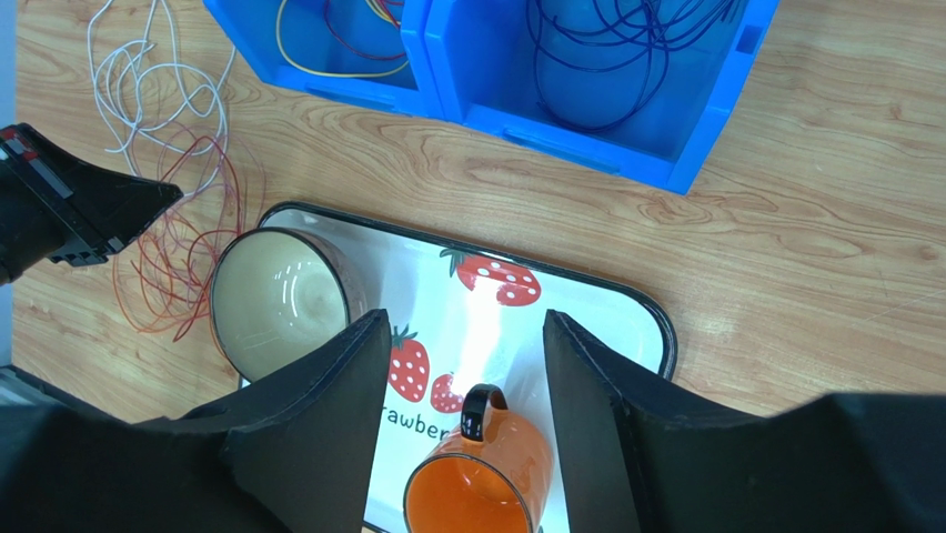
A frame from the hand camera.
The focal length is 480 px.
> Relative to the gripper's fingertips, which is closer, the blue bin at (477, 80) or the bowl at (287, 291)?
the blue bin
> Of the orange mug and the strawberry-print tray at (464, 294), which would the gripper's fingertips have to travel a shorter distance to reach?
the strawberry-print tray
